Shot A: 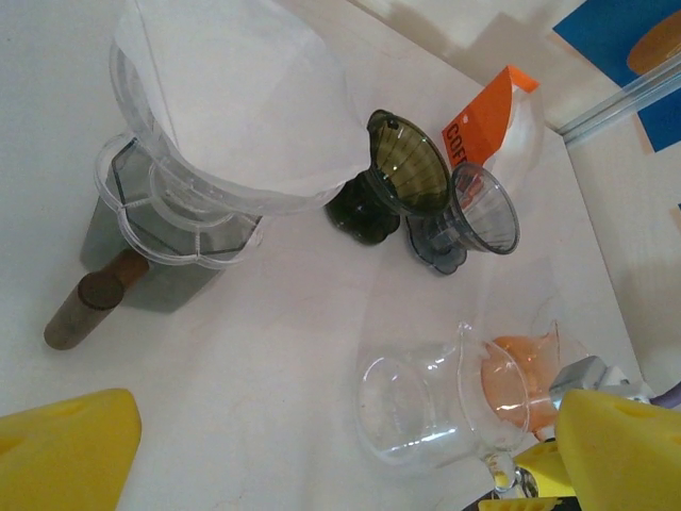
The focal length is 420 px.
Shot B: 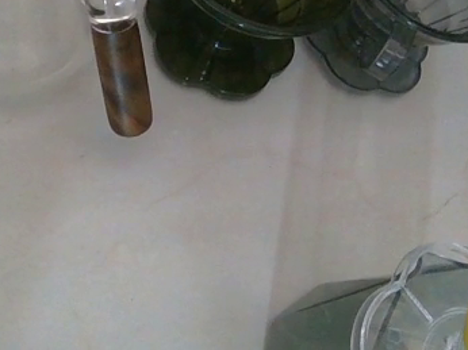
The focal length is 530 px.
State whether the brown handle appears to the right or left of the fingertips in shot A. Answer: left
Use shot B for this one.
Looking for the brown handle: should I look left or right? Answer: left
